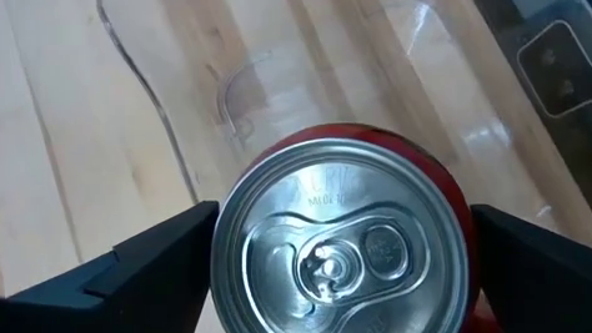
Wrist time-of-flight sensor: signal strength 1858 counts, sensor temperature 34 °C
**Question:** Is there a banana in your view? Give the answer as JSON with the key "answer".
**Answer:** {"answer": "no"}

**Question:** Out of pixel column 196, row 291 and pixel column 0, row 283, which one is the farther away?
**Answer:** pixel column 0, row 283

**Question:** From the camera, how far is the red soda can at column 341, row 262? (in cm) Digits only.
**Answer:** 8.4

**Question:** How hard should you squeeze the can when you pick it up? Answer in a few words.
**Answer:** Gently, to avoid denting it.

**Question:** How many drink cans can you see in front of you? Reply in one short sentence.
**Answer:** There is one drink can.

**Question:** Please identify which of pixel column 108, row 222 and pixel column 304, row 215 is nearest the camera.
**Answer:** pixel column 304, row 215

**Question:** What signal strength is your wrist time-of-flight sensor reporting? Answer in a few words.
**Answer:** 1858 counts

